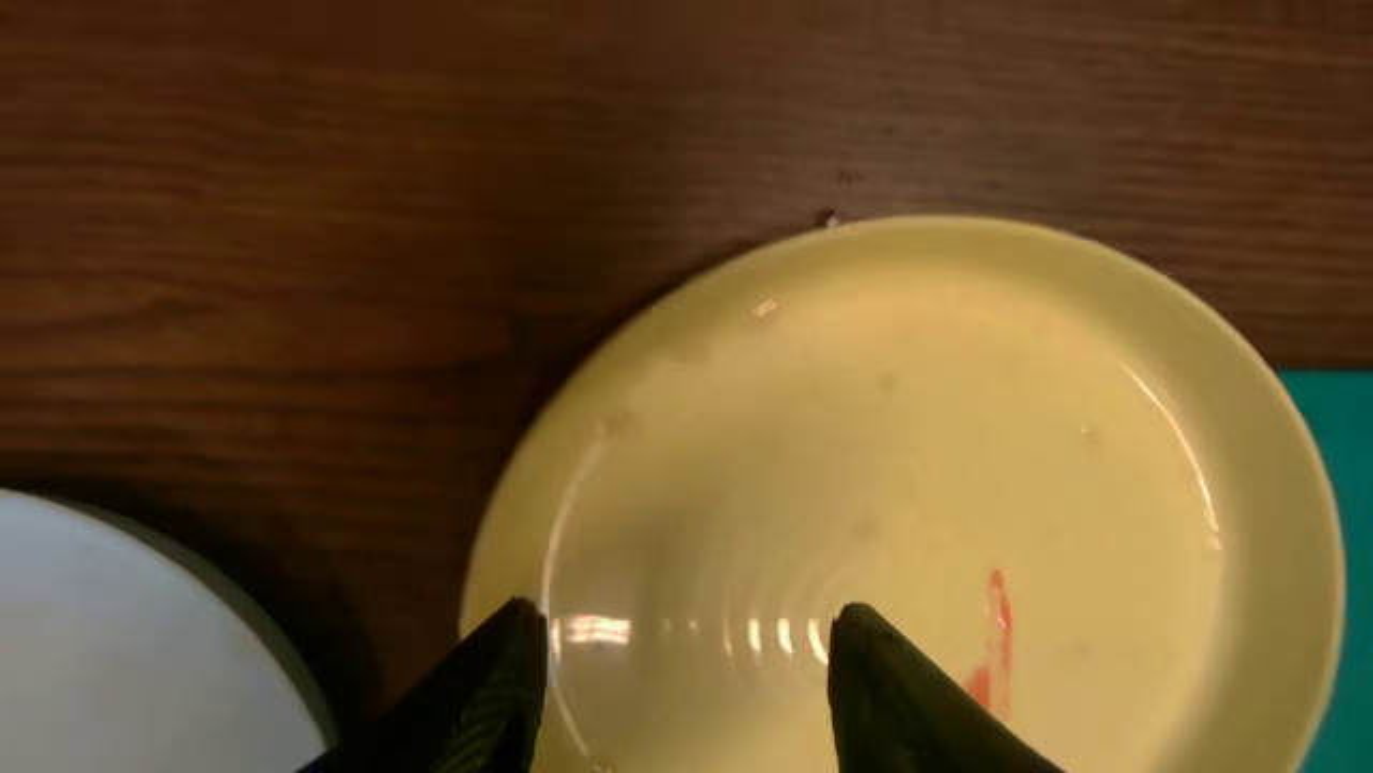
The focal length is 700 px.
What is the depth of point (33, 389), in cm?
17.3
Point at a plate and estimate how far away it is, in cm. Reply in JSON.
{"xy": [923, 449], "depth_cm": 16.8}
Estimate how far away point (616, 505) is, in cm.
16.6
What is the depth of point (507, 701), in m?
0.08
